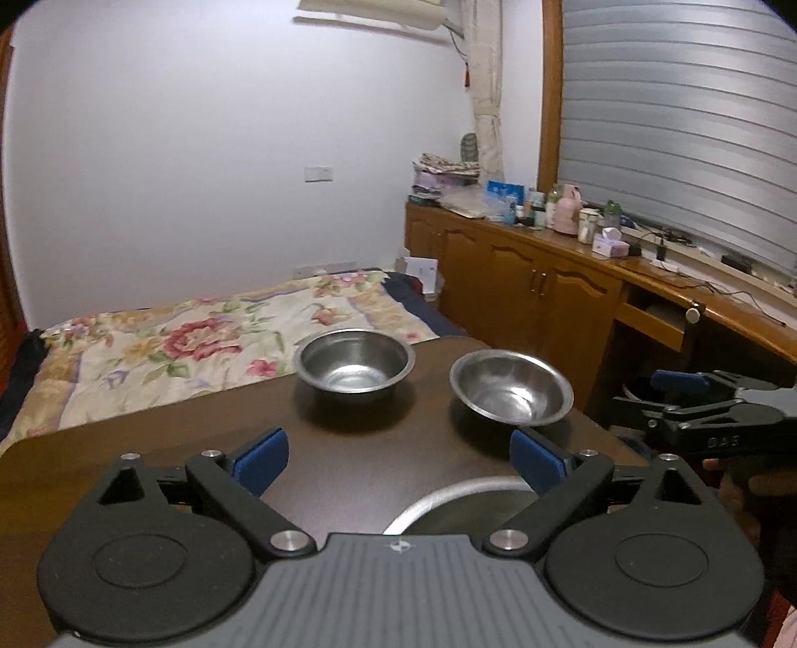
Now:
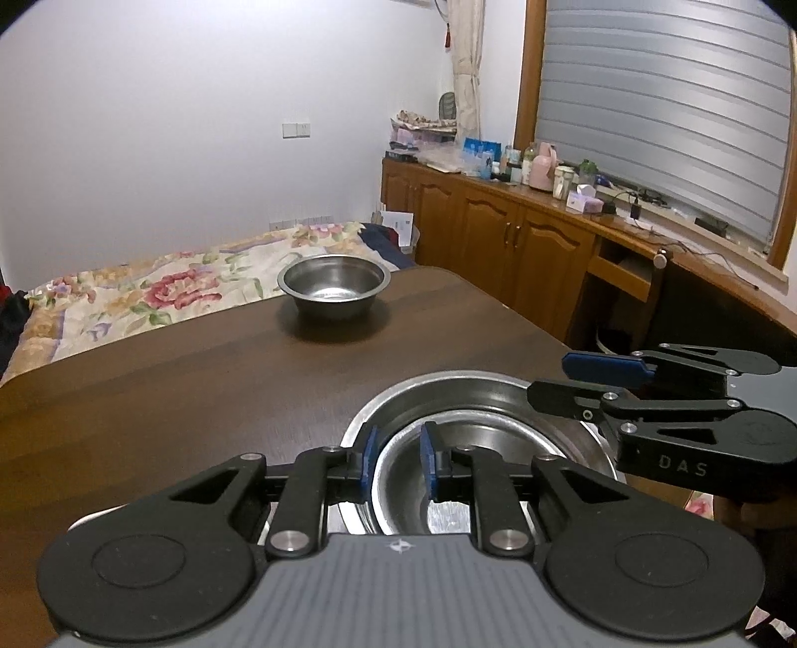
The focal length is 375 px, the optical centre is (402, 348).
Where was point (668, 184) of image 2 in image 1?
[692, 222]
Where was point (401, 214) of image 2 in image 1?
[425, 260]
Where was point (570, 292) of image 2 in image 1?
[597, 341]
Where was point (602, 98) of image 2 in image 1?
[623, 136]
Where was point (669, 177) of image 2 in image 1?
[693, 215]
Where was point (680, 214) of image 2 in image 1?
[706, 252]
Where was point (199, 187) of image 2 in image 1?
[222, 230]
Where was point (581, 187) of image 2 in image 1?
[606, 231]
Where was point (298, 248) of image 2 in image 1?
[321, 298]
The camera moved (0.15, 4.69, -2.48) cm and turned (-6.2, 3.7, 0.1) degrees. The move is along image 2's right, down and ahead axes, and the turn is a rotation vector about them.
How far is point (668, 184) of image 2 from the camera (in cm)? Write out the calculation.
Match in image 1: (692, 222)
Lens distortion: too large to triangulate
Depth by eye ~ 115.3 cm
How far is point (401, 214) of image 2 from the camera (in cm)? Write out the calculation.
Match in image 1: (425, 260)
Lens distortion: small
Without the rotation = (425, 260) rotated by (6.2, -3.7, -0.1) degrees = (401, 216)
Shift in y = 216 - 214 = 2 px, too small to triangulate
Depth by eye ~ 204.0 cm
